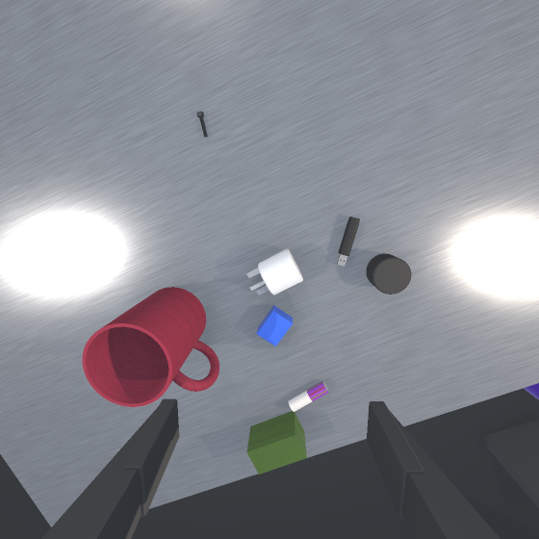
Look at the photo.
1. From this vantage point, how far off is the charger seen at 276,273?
0.303 m.
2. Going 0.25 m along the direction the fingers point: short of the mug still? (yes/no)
No.
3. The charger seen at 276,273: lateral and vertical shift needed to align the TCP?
0.003 m to the right, 0.017 m up.
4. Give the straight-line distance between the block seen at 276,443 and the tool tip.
0.266 m.
